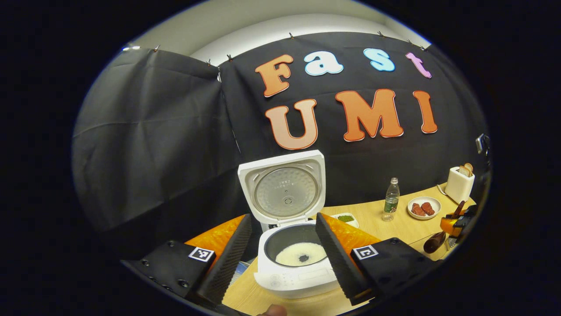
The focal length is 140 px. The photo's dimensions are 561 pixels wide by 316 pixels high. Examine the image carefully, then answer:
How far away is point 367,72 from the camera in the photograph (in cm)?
52.3

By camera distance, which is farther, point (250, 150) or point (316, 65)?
point (250, 150)

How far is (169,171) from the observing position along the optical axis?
469 millimetres

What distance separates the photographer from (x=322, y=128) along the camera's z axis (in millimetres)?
731

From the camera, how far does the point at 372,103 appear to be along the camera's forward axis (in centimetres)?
56.8

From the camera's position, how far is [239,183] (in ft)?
3.090

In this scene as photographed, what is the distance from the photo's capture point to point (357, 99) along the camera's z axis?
1.951 ft

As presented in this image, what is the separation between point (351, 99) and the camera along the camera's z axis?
2.002 ft

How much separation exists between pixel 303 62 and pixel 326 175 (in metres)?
0.812

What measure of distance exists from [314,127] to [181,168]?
731mm

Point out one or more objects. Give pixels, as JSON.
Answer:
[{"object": "spoon", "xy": [434, 241]}, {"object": "white rice cooker", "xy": [292, 267]}]

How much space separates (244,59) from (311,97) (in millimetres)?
726

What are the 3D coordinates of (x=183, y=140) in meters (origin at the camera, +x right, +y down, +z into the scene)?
(-0.481, -0.109, 0.575)

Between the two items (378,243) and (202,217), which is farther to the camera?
(202,217)

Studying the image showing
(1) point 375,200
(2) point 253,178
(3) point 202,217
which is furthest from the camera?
(1) point 375,200

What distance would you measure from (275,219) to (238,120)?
0.843 meters

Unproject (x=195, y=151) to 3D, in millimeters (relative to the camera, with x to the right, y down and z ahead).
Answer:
(-444, -46, 641)

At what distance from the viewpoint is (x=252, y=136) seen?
0.993 metres
